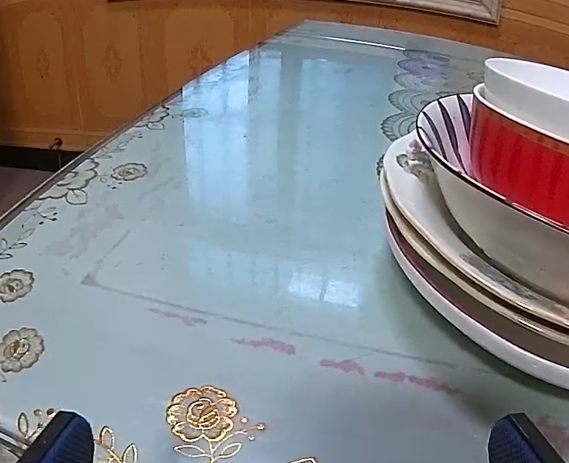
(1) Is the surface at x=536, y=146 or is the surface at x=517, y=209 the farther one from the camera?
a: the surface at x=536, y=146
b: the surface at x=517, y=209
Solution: a
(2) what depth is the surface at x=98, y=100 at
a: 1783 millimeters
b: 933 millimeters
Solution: a
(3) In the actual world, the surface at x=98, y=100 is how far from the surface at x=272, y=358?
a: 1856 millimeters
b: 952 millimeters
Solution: a
